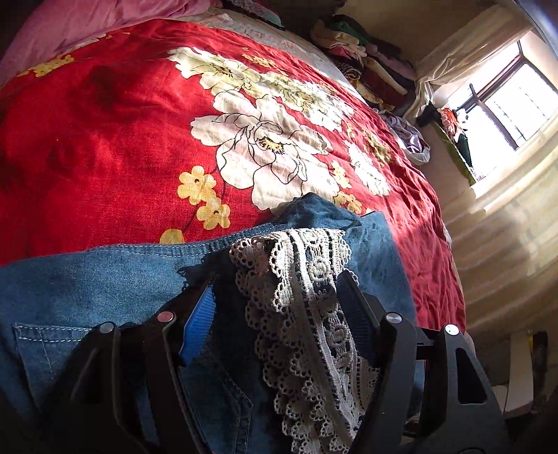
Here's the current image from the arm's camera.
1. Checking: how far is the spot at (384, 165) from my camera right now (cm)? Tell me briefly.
About 38.2 cm.
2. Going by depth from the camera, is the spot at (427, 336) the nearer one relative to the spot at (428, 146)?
yes
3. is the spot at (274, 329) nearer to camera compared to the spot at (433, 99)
yes
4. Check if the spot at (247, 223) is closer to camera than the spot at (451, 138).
yes
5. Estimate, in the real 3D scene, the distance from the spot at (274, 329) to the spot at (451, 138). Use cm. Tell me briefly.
220.4 cm or so.
